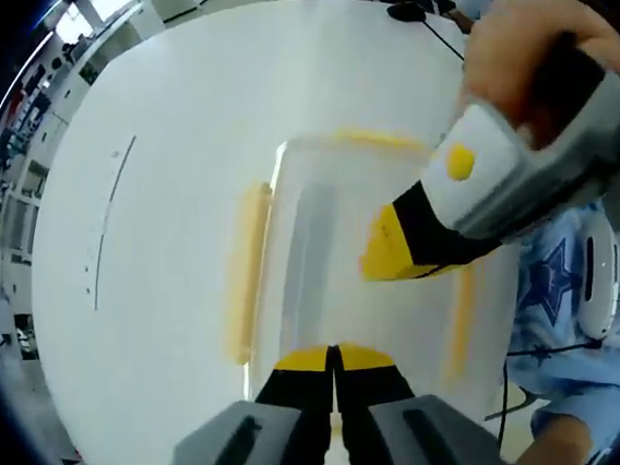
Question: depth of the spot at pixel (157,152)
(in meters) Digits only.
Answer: 0.269

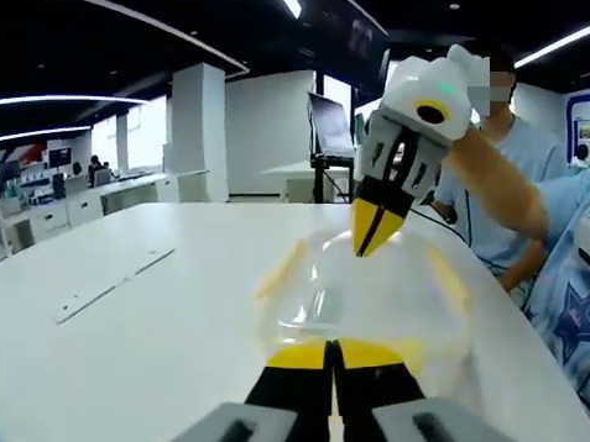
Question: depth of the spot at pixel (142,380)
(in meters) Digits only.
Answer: 0.171

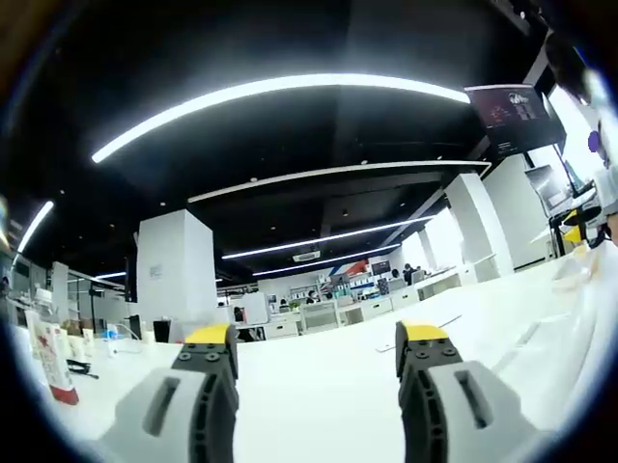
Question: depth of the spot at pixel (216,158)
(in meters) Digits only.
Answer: 2.395

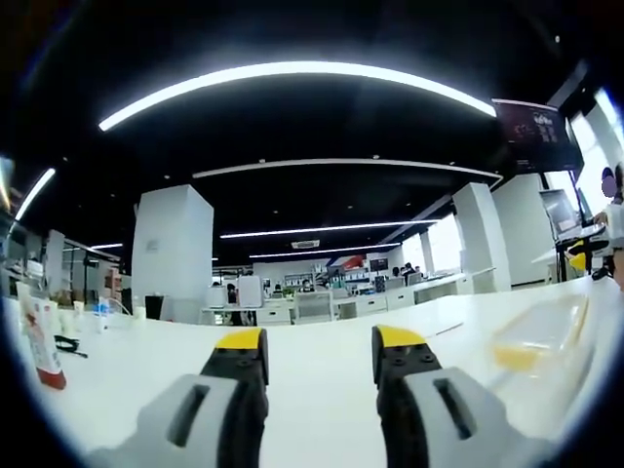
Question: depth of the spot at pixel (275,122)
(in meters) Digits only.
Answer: 2.141

